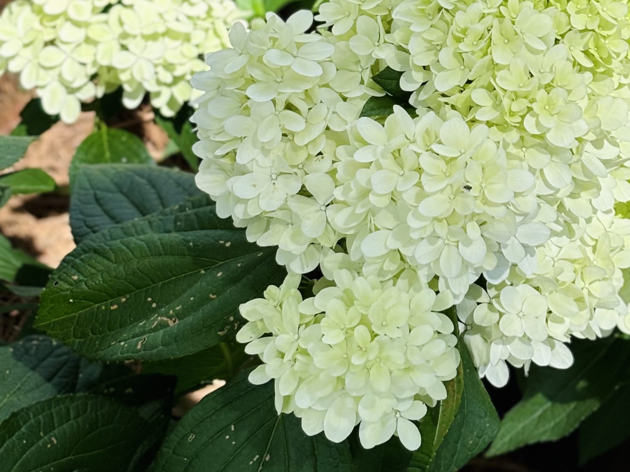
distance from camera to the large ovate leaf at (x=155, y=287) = 681 mm
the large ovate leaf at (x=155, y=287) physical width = 55 mm
